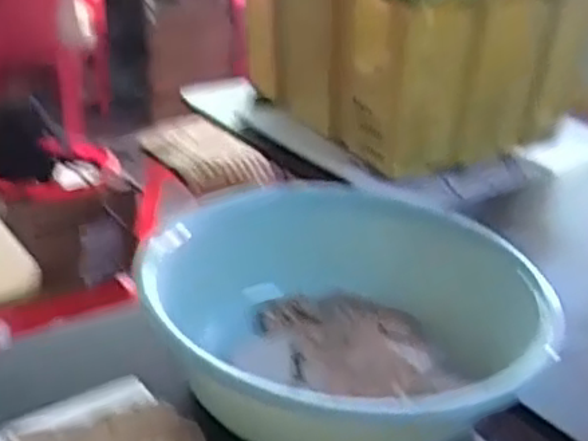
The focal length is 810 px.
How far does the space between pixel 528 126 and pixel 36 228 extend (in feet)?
2.89

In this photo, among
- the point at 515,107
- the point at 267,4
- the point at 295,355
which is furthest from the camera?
the point at 267,4

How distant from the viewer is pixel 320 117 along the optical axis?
127.6 cm

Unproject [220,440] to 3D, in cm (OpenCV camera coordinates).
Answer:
(-5.2, 15.5, 56.5)

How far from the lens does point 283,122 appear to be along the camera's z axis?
135.3cm

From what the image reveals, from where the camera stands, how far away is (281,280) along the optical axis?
81.7cm

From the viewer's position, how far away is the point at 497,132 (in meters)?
1.17

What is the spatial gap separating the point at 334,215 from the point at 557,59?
0.56m

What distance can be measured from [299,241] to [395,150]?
1.125 ft

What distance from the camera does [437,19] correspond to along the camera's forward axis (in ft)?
3.38

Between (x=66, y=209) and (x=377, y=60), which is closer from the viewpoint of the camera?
(x=377, y=60)

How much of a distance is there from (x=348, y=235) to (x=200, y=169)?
3.275ft

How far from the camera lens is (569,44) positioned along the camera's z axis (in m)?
1.17

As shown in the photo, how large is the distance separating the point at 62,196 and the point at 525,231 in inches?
34.31

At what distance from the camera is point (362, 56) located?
1.12 m

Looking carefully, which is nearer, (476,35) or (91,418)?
(91,418)

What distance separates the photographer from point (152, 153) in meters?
1.83

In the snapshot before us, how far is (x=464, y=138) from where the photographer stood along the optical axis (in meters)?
1.14

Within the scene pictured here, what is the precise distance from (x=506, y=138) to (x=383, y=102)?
212 mm

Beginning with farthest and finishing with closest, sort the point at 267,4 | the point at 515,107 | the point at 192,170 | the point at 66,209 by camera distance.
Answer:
the point at 192,170
the point at 66,209
the point at 267,4
the point at 515,107

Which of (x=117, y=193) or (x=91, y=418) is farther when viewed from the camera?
(x=117, y=193)

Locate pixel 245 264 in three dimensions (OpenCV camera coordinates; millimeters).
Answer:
(-49, 45, 826)

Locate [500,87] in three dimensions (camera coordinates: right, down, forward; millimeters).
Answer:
(281, -181, 1128)
